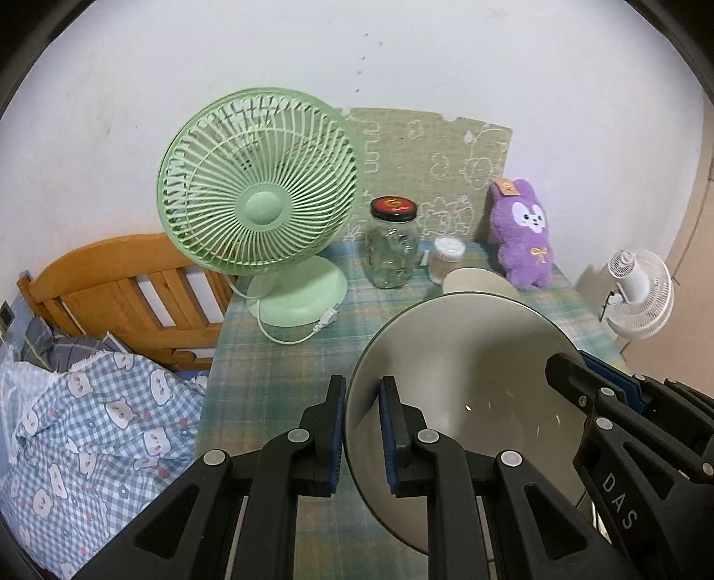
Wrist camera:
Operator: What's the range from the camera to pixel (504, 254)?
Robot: Roughly 46.4 cm from the viewpoint.
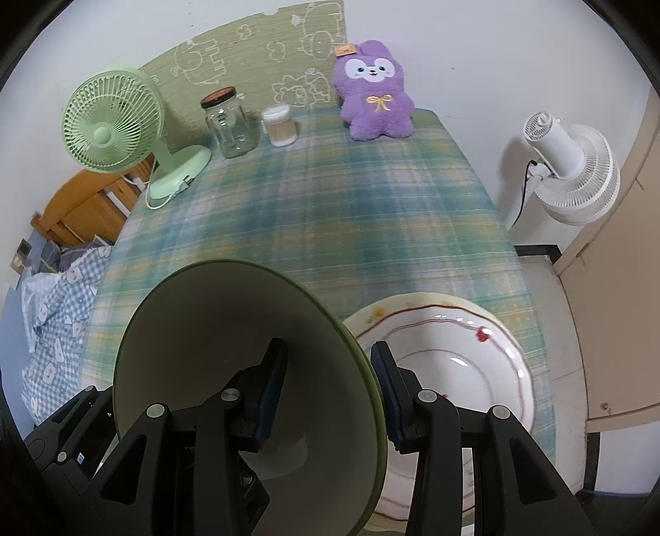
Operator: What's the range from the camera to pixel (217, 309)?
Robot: Roughly 11.4 cm from the viewpoint.
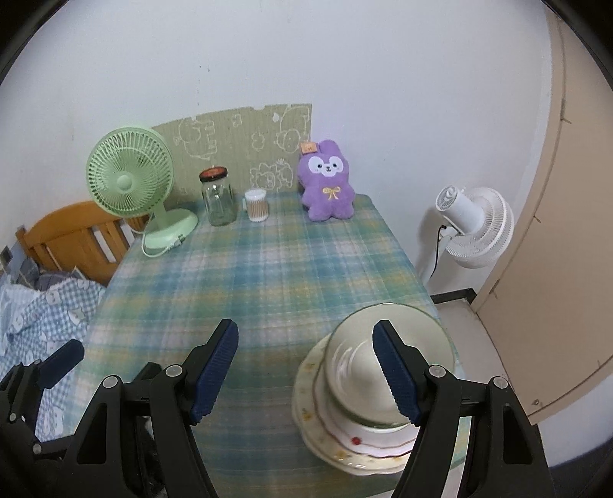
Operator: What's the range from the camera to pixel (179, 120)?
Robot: Roughly 49.3 cm from the viewpoint.
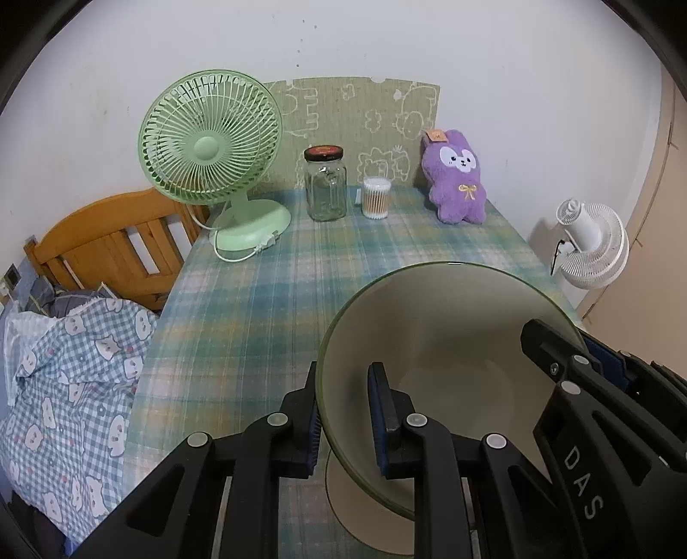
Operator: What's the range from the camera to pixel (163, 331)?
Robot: Roughly 32.6 cm from the viewpoint.
